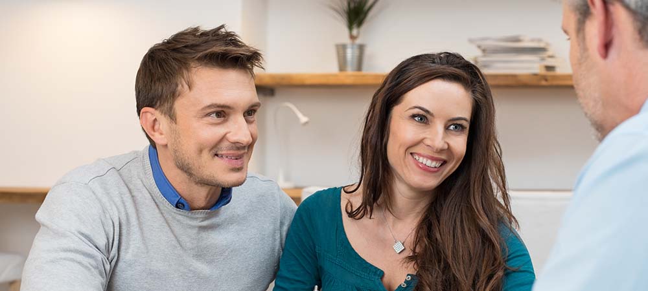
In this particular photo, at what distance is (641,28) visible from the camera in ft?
2.39

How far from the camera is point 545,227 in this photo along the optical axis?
223cm

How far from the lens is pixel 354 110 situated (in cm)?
369

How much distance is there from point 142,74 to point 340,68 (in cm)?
177

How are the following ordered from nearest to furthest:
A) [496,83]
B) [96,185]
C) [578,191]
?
1. [578,191]
2. [96,185]
3. [496,83]

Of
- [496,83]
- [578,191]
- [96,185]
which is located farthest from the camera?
[496,83]

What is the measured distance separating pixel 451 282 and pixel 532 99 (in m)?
2.10

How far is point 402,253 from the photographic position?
180 centimetres

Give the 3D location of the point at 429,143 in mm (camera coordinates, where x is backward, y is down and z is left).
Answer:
(-1720, -5, -244)

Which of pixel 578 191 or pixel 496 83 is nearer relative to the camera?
pixel 578 191

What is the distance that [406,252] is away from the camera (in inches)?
70.9

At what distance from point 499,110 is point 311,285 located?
2061mm

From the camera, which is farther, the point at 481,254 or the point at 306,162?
the point at 306,162

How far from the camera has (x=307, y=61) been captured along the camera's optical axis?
12.2ft

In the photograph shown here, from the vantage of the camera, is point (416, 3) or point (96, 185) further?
point (416, 3)

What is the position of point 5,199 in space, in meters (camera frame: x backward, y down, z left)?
(-3.35, 0.24, 1.43)

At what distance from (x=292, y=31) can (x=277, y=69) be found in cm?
21

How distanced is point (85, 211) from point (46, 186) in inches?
84.6

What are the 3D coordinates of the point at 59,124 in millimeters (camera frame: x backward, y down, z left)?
(-3527, -99, 1247)

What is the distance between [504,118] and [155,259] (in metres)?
2.37

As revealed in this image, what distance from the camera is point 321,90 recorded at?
372 cm

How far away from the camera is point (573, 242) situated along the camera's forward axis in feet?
2.13

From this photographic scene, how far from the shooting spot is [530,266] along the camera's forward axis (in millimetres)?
1692
